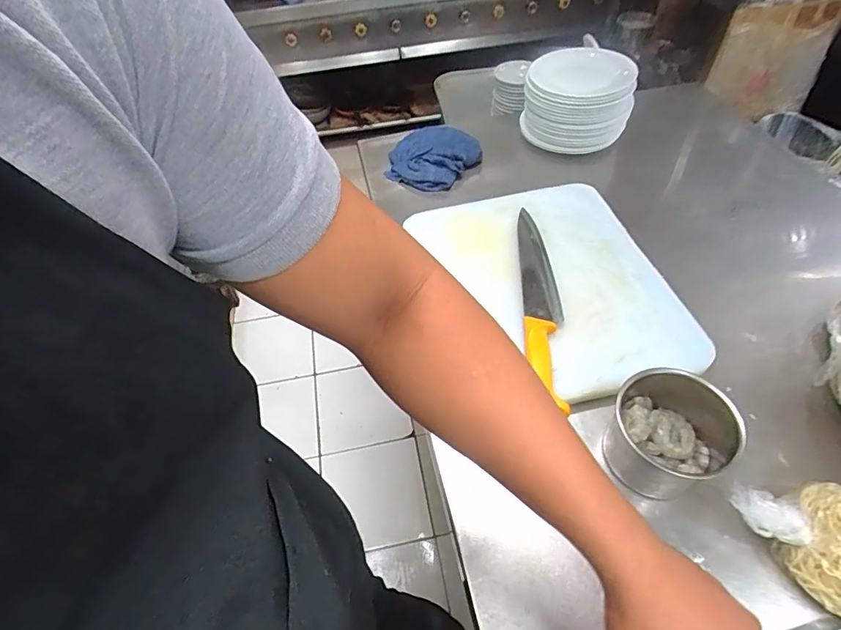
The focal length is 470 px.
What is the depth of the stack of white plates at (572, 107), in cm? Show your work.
Endpoints: (524, 100), (634, 100)
Physical span ~ 21.4 cm
Span in the image = 634 - 524 = 110 px
Distance from the camera = focal length * physical span / span in the image = 470 * 21.4 / 110 = 91.4 cm
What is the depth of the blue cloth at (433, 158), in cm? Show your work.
Endpoints: (388, 157), (482, 157)
Physical span ~ 18.1 cm
Span in the image = 482 - 388 = 94 px
Distance from the camera = focal length * physical span / span in the image = 470 * 18.1 / 94 = 90.5 cm
